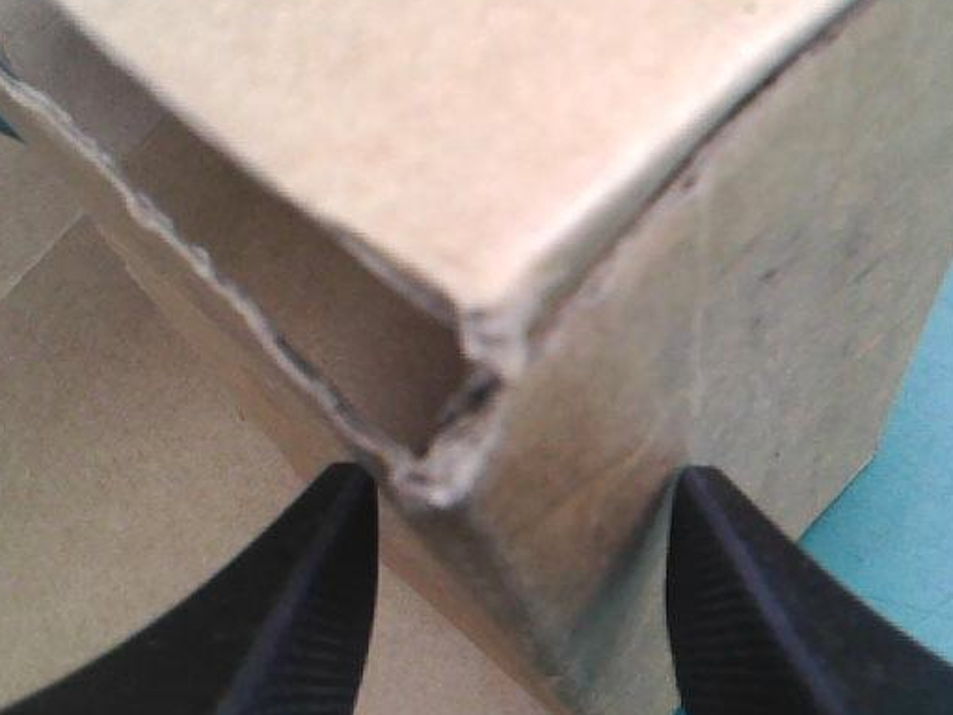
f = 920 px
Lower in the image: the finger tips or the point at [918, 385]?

The finger tips.

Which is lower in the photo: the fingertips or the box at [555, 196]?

The fingertips.

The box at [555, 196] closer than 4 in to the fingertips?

Yes.

